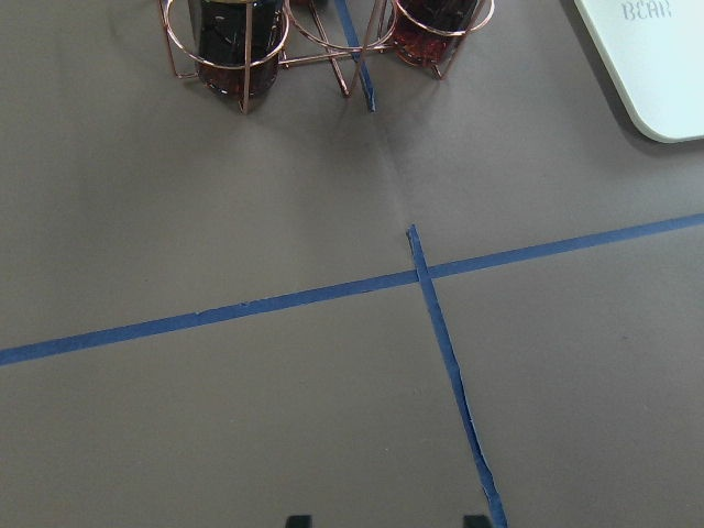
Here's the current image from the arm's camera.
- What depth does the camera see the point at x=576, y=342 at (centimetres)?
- 39.4 cm
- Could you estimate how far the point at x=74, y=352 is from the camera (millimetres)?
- 335 mm
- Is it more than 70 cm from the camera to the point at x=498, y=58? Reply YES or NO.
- NO
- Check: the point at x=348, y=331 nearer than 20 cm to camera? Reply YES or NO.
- NO
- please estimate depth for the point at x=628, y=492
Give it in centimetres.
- 36.2 cm
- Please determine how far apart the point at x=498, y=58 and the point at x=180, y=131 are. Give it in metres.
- 0.295 m
